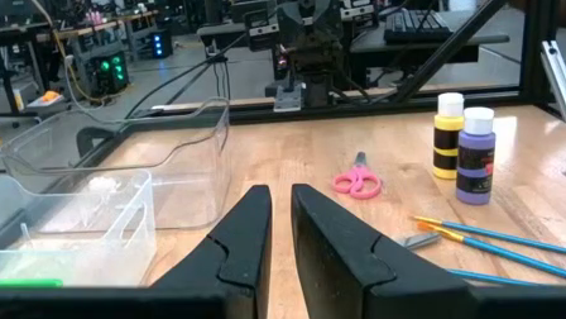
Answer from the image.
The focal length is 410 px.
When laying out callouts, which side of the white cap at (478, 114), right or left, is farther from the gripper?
right

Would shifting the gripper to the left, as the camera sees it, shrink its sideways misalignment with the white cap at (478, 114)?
no

